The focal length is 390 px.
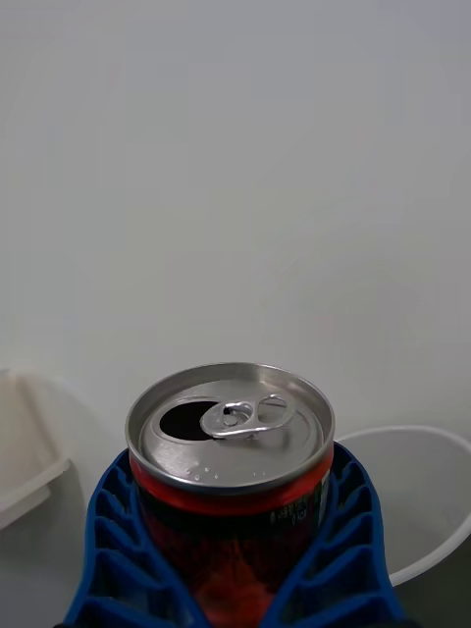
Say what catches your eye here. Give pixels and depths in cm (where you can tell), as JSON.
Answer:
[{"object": "bin", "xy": [422, 510], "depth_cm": 33.0}, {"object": "can", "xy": [231, 471]}]

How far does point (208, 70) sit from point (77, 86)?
0.705ft

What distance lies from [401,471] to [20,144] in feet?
2.284

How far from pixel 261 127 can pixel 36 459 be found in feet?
2.665

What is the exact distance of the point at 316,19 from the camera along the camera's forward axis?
1.125 ft

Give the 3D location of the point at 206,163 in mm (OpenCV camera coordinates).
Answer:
(-31, -173, 438)

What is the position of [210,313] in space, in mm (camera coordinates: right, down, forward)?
(-30, -2, 487)

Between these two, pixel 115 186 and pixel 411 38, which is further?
pixel 115 186

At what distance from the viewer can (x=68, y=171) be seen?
567mm

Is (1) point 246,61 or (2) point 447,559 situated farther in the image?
(1) point 246,61

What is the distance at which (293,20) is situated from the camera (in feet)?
1.157

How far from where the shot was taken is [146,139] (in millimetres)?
474

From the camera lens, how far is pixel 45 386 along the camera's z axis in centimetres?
76.9

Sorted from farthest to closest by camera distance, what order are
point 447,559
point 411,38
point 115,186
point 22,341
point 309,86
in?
1. point 22,341
2. point 115,186
3. point 309,86
4. point 411,38
5. point 447,559

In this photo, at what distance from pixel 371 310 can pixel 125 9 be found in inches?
17.40

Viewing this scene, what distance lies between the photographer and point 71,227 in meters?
0.600

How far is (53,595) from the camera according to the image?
103.9 centimetres

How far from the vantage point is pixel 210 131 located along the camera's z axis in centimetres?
42.5
